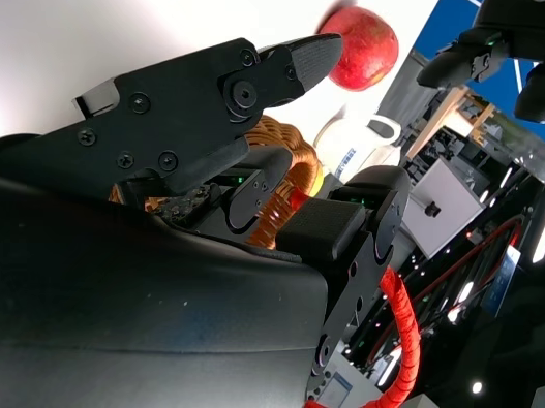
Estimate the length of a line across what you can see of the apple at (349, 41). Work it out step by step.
Real size ≈ 7.7 cm
Opposite edges: (327, 19), (383, 76)
Size in the image = √((383 − 327)² + (76 − 19)²) = 80 px
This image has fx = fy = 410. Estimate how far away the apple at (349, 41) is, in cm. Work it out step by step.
Distance = focal length × real size ÷ size in the image = 410 × 7.7 ÷ 80 = 39.5 cm
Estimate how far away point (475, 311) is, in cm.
407.6
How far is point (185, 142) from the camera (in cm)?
7.9
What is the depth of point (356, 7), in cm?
39.2
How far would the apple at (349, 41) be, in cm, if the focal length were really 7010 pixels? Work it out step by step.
Distance = focal length × real size ÷ size in the image = 7010 × 7.7 ÷ 80 = 674.7 cm
